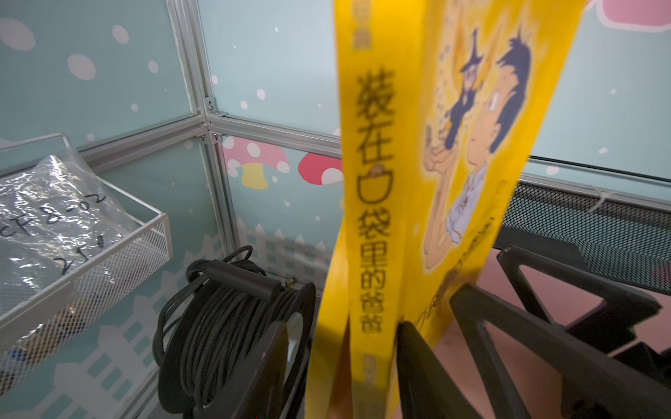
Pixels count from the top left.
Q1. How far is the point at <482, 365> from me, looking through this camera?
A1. Around 10.8 centimeters

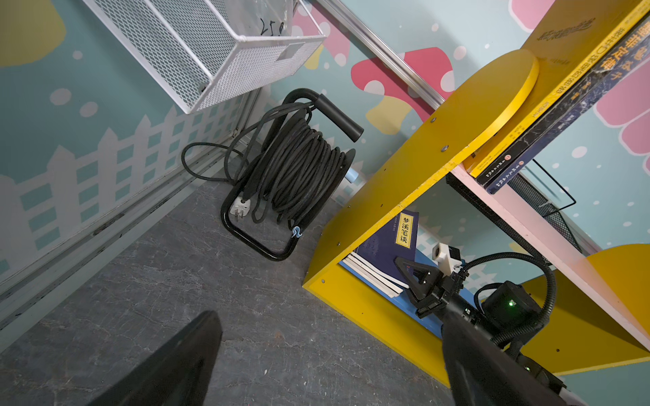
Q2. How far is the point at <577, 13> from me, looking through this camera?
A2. Around 25.8 centimeters

